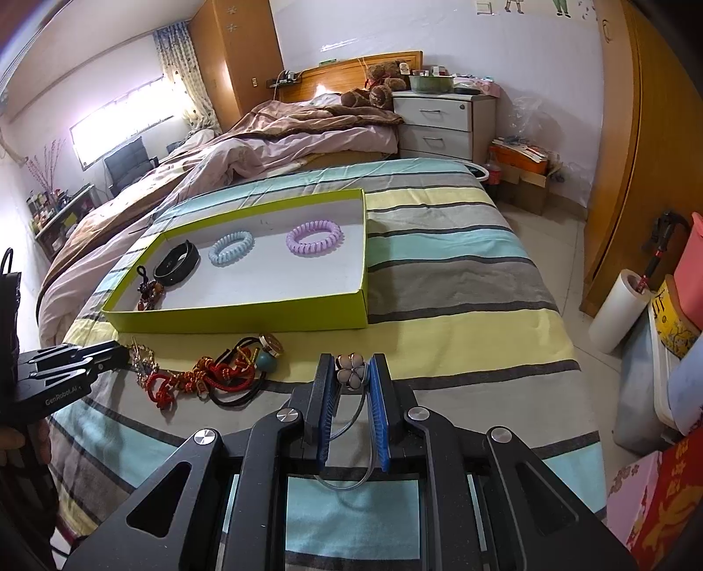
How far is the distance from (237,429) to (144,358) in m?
0.128

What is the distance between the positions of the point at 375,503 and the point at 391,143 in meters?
1.306

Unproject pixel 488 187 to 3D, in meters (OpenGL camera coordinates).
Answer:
(0.680, 0.525, -1.120)

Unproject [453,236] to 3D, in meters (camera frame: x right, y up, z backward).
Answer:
(0.097, 0.054, -0.234)

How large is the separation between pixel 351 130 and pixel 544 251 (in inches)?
38.15

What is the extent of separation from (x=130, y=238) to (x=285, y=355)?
713 mm

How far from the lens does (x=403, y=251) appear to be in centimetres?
22.6

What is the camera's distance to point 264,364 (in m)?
0.159

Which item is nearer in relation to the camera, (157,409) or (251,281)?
(157,409)

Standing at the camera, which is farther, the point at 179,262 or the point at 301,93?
the point at 301,93

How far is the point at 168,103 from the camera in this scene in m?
1.795

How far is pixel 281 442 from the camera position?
0.065 metres

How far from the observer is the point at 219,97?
6.139 feet

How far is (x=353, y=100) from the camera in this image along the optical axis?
1.149 meters

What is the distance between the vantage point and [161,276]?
24.3cm

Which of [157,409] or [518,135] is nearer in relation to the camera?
[157,409]

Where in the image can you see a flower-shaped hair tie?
[352,371]

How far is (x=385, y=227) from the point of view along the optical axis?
10.23 inches
